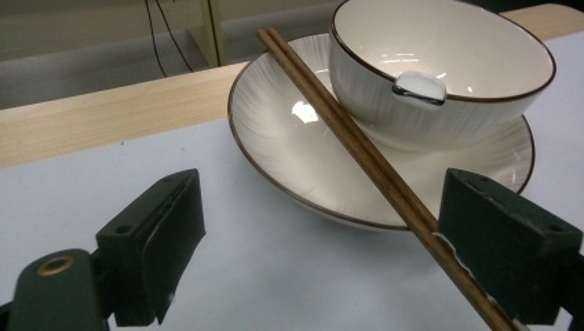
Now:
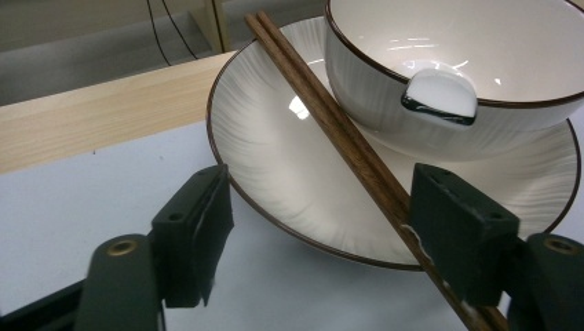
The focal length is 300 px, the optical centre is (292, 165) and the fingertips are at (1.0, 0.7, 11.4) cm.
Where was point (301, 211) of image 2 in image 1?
[309, 190]
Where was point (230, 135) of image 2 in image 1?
[248, 130]
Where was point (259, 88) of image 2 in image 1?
[268, 92]
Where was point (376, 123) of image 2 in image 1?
[371, 118]
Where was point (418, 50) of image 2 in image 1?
[404, 64]
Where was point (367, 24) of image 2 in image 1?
[363, 38]
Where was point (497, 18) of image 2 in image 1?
[468, 38]
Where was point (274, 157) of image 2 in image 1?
[284, 149]
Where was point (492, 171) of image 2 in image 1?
[467, 163]
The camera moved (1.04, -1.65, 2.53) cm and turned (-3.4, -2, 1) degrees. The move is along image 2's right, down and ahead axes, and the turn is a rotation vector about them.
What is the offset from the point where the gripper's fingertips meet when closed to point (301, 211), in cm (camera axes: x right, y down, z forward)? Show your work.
Match in image 1: (309, 190)
Lens distortion: small
Corrected for the turn = (309, 190) rotated by (3.4, 2, -1) degrees = (320, 172)
Shift in y = 172 - 211 = -39 px
Pixels from centre = 172 - 165 = 7 px
Depth = (focal length * move down - pixels from centre * move ahead) / shift = (300 * (-1.65) - 7 * 2.53) / (-39) = (-495 - 17.71) / (-39) = -512.71 / (-39) = 13.1 cm
Right of the camera = (x - centre x) * depth / focal length = (301 - 292) * 13.1 / 300 = 0.4 cm
Down from the camera = (y - centre y) * depth / focal length = (211 - 165) * 13.1 / 300 = 2.0 cm
From the fingertips = (right, down, depth) - fingertips = (0.4, 2.0, 13.1) - (1.0, 0.7, 11.4) = (-0.6, 1.3, 1.7) cm
Would closing now pinch that exact spot? maybe
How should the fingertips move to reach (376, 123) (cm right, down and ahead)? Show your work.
Match in image 1: (371, 118)
Lens distortion: small
Corrected for the turn = (371, 118) rotated by (3.4, 2, -1) degrees = (382, 98)
Shift in y = 98 - 123 = -25 px
Pixels from centre = 98 - 165 = -67 px
Depth = (focal length * move down - pixels from centre * move ahead) / shift = (300 * (-1.65) - (-67) * 2.53) / (-25) = (-495 - (-169.51)) / (-25) = -325.49 / (-25) = 13.0 cm
Right of the camera = (x - centre x) * depth / focal length = (376 - 292) * 13.0 / 300 = 3.6 cm
Down from the camera = (y - centre y) * depth / focal length = (123 - 165) * 13.0 / 300 = -1.8 cm
From the fingertips = (right, down, depth) - fingertips = (3.6, -1.8, 13.0) - (1.0, 0.7, 11.4) = (2.6, -2.5, 1.6) cm
Would closing now pinch that exact spot? no
